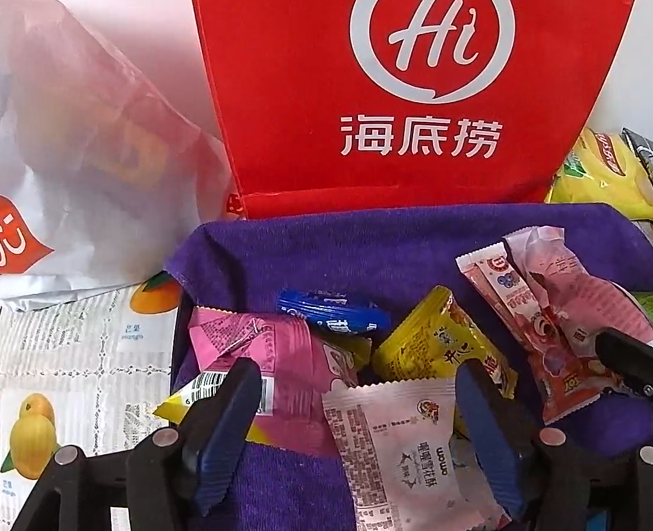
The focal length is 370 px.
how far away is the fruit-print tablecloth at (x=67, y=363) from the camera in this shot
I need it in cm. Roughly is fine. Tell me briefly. 21cm, roughly.
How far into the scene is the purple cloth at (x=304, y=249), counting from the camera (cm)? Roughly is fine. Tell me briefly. Around 24cm.
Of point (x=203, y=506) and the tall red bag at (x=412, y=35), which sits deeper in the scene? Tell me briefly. The more distant is the tall red bag at (x=412, y=35).
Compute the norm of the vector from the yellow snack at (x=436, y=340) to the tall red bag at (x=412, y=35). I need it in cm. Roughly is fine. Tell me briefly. Close to 15cm.
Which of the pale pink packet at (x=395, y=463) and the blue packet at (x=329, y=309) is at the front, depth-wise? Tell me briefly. The nearer one is the pale pink packet.
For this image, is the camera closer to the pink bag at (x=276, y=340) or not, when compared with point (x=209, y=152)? yes
